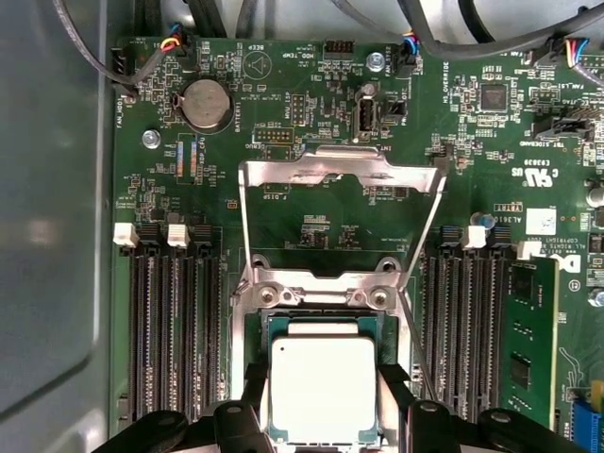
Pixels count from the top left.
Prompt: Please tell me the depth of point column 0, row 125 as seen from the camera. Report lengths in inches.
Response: The camera is 4.0 in from point column 0, row 125.

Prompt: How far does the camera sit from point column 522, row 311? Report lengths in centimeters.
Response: The camera is 14.5 cm from point column 522, row 311.

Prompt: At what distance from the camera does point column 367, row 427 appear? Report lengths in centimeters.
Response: About 14.9 cm from the camera.

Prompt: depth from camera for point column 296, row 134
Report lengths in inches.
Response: 6.3 in.

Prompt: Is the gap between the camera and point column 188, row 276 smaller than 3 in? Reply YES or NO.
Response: NO

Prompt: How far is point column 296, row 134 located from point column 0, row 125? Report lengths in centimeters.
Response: The distance is about 10.0 cm.

